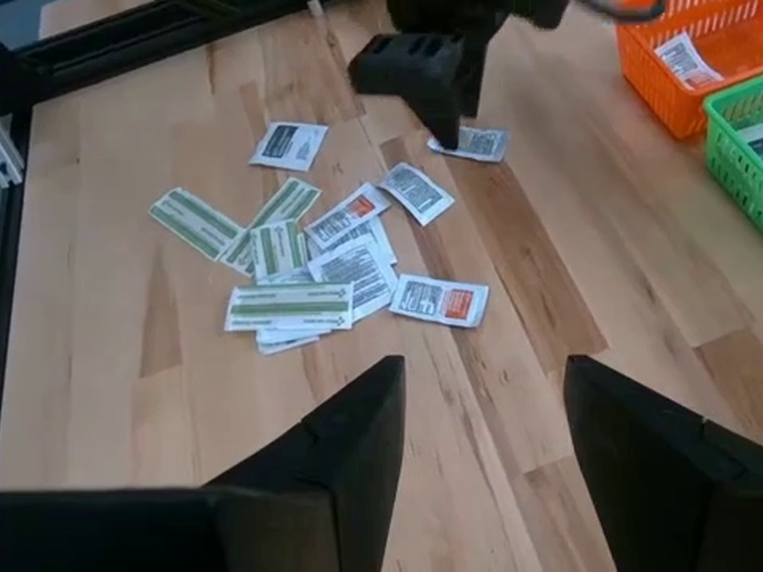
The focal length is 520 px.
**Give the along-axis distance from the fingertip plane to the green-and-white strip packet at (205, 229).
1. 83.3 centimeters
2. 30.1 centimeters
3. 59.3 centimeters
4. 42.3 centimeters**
2. 30.1 centimeters

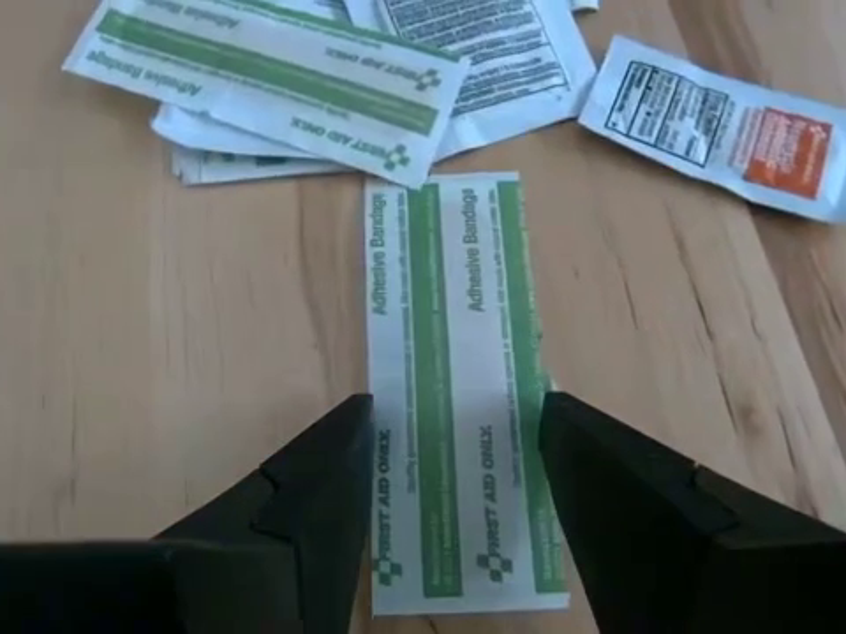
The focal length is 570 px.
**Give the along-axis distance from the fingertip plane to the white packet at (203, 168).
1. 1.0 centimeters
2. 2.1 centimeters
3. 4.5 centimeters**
1. 1.0 centimeters

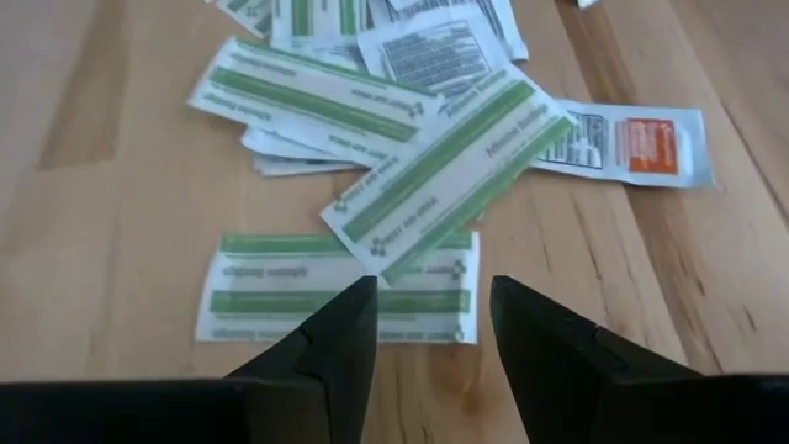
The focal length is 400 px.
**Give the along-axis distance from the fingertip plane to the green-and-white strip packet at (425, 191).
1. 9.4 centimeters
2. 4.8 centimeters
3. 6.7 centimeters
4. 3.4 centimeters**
4. 3.4 centimeters

